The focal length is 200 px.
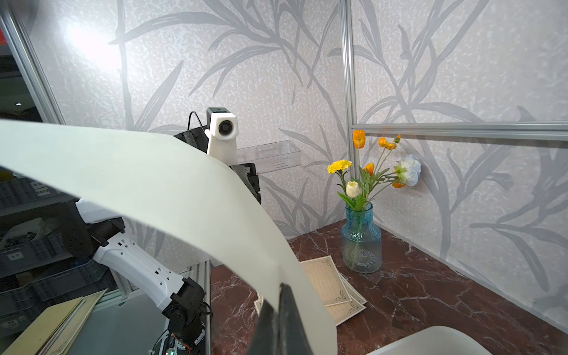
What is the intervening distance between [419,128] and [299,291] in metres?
0.676

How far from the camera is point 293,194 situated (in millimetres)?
902

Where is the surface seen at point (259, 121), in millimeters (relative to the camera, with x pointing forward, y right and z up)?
(787, -71, 210)

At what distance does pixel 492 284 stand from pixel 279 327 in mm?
780

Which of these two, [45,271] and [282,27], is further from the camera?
[45,271]

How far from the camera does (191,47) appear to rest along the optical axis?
66.7 cm

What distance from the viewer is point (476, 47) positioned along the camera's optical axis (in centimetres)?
47.2

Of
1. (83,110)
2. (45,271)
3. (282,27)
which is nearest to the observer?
(83,110)

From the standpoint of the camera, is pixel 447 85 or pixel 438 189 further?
pixel 438 189

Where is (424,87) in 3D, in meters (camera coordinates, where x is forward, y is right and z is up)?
(0.598, 0.442, 0.254)

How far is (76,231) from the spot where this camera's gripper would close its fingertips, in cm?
49.1

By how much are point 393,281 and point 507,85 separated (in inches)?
20.63

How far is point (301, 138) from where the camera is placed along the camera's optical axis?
33.81 inches

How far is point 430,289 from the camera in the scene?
547 mm

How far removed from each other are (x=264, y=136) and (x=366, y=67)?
468 millimetres

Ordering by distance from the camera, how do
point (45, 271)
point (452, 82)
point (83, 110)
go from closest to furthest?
point (452, 82) < point (83, 110) < point (45, 271)

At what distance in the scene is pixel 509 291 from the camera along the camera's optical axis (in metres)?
0.510

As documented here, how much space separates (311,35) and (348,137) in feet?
1.382

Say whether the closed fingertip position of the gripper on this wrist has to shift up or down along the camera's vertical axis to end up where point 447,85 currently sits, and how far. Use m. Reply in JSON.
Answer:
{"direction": "up", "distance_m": 0.288}

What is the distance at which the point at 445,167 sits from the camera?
59.1 cm

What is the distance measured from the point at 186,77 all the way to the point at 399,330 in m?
0.910

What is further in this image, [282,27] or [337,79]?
[337,79]

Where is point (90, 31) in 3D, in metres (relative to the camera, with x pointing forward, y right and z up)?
(0.581, -0.547, 0.400)

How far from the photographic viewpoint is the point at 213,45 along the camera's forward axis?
27.00 inches

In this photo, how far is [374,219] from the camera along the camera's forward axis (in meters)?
0.904

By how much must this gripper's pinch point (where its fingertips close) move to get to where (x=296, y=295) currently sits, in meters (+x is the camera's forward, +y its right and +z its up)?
(0.008, 0.009, -0.006)

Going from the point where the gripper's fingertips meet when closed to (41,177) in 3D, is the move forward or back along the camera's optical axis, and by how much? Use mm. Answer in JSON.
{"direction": "back", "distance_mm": 35}
